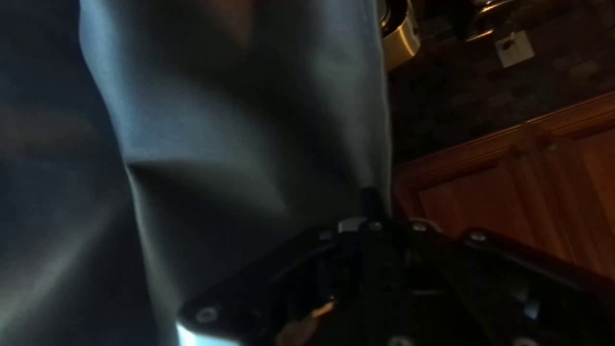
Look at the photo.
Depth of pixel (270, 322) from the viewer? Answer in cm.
About 9.1cm
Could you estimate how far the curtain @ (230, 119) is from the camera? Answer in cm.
About 17.5cm
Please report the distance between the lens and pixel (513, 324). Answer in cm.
About 7.4cm
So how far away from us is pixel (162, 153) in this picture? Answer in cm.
About 17.7cm
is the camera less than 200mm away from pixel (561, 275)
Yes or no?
Yes
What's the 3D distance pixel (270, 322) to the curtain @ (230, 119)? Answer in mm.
About 111mm
